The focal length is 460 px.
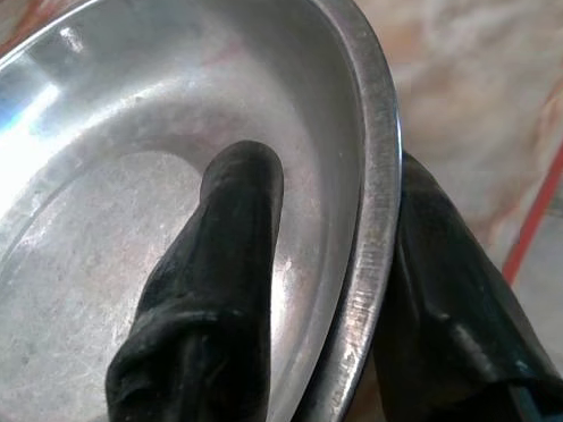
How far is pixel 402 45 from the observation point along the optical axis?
0.515ft

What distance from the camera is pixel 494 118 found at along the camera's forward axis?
0.419ft

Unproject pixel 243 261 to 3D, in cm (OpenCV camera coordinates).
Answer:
(-0.5, 0.7, 6.2)

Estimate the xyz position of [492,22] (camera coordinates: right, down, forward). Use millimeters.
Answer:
(69, -62, 146)

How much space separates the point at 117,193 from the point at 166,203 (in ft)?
0.079

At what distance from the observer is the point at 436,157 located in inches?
5.06

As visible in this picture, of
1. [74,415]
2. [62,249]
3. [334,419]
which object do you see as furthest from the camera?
[62,249]

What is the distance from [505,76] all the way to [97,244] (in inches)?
5.44

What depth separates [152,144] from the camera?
165 millimetres

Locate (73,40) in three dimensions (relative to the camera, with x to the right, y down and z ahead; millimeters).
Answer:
(-79, -65, 177)

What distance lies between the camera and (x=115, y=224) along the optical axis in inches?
5.94

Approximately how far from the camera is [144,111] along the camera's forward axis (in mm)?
173

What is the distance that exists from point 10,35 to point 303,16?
328mm

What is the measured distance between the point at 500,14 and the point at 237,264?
0.443ft

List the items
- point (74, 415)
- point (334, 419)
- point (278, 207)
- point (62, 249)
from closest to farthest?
1. point (334, 419)
2. point (278, 207)
3. point (74, 415)
4. point (62, 249)

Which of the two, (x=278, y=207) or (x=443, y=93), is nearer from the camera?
(x=278, y=207)

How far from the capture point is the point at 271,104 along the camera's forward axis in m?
0.140

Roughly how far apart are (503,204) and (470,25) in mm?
71

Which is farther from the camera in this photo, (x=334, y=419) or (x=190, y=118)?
(x=190, y=118)

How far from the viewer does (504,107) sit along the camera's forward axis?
0.128 metres

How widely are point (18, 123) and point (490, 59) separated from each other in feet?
0.585

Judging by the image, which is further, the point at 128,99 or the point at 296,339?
the point at 128,99

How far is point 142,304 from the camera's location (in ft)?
0.209
